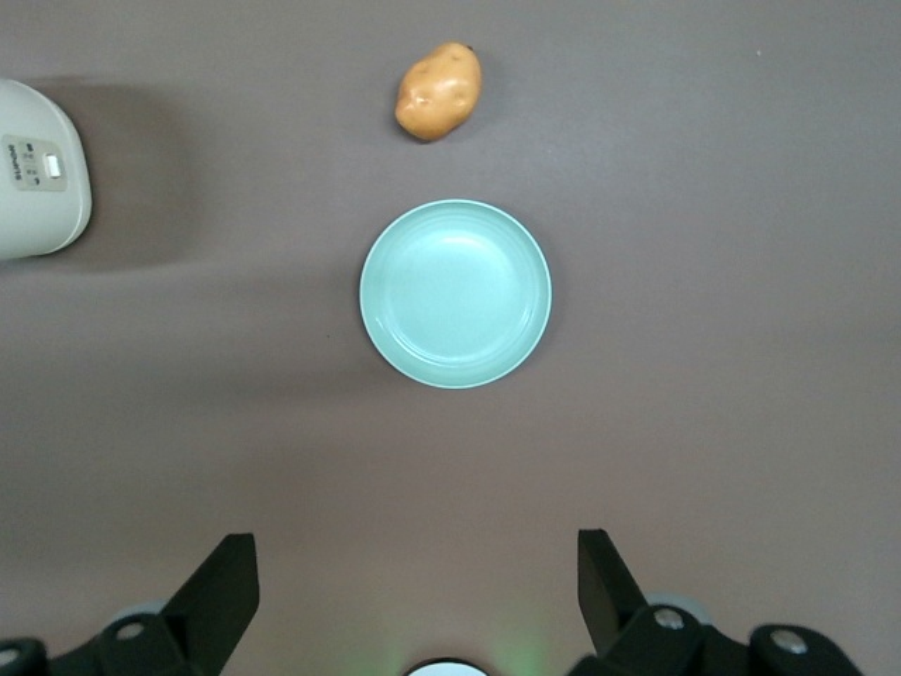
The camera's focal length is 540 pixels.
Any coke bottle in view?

no

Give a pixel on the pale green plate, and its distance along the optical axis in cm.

<456, 295>, 56.4 cm

